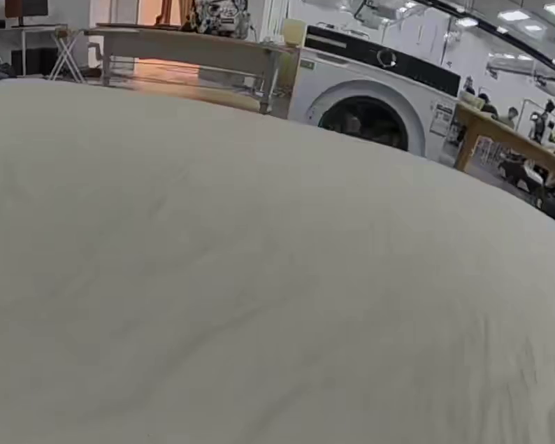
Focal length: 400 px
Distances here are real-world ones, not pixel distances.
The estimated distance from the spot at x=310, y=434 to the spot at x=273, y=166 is four hundred twenty-one millimetres.
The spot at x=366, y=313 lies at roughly two hundred ninety-eight millimetres from the camera.
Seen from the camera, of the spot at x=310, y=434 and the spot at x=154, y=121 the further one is the spot at x=154, y=121.
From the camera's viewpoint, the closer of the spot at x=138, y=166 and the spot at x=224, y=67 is the spot at x=138, y=166.
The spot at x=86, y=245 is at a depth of two hundred seventy-eight millimetres.
